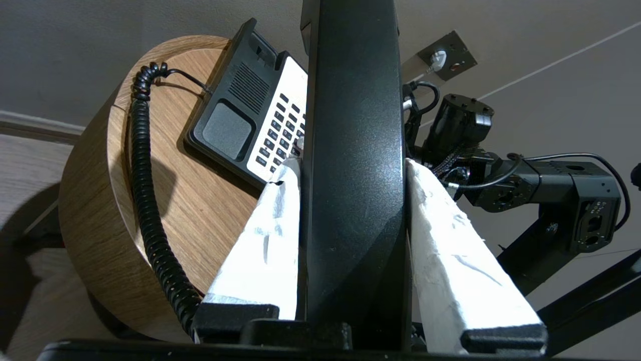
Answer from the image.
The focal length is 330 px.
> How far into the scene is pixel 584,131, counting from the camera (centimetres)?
Around 75.8 cm.
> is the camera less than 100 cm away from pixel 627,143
Yes
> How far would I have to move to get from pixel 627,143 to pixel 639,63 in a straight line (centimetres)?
Estimated: 19.0 cm.
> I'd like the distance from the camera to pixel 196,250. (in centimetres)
33.4 cm.
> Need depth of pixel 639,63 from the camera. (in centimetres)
72.6 cm from the camera.
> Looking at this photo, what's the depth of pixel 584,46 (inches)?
Roughly 31.5 in from the viewpoint.
